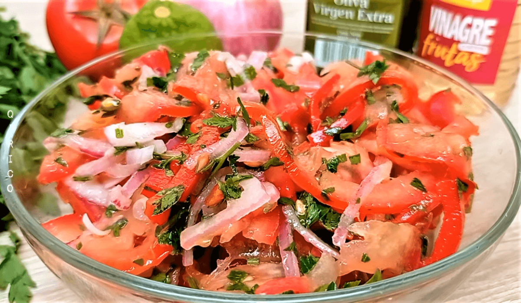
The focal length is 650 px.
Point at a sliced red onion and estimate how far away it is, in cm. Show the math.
Pixel: (227, 214)
Edges: (182, 247), (263, 188)
Span in the image = √((263 - 182)² + (247 - 188)²) = 100 px
Actual span ≈ 4.0 cm
Distance from the camera = focal length · actual span / span in the image = 650 · 4.0 / 100 = 26.0 cm
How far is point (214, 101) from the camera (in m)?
0.301
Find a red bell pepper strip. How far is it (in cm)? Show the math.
Pixel: (294, 168)
Edges: (262, 117), (340, 211)
Span in the image = √((340 - 262)² + (211 - 117)²) = 122 px
Actual span ≈ 5.1 cm
Distance from the camera = focal length · actual span / span in the image = 650 · 5.1 / 122 = 27.2 cm
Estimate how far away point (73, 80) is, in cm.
36.6
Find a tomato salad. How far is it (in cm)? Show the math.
Pixel: (263, 173)
Edges: (41, 170), (469, 176)
Span in the image = √((469 - 41)² + (176 - 170)²) = 428 px
Actual span ≈ 18.3 cm
Distance from the camera = focal length · actual span / span in the image = 650 · 18.3 / 428 = 27.8 cm
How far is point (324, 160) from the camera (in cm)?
28.3
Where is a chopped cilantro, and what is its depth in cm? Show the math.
Pixel: (232, 185)
Edges: (223, 193), (250, 174)
Span in the image = √((250 - 223)² + (193 - 174)²) = 33 px
Actual span ≈ 1.3 cm
Distance from the camera = focal length · actual span / span in the image = 650 · 1.3 / 33 = 25.6 cm
